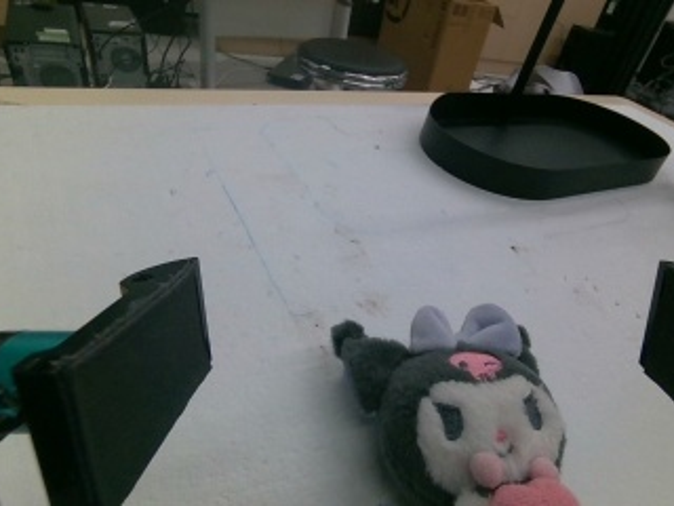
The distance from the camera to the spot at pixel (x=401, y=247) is 293 millimeters.
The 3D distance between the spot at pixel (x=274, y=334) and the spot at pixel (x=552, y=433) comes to 130 millimeters.
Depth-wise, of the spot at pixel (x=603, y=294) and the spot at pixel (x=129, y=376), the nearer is the spot at pixel (x=129, y=376).
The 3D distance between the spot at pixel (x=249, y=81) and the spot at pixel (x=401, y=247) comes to 2041 millimeters.
